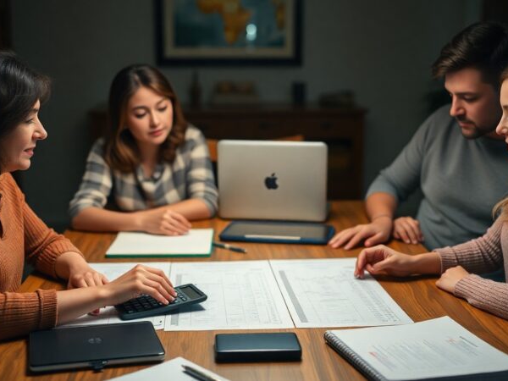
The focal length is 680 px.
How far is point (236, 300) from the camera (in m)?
1.37
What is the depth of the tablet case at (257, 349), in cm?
109.8
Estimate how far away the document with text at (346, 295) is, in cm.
138.5
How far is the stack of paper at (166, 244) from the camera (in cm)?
175.4
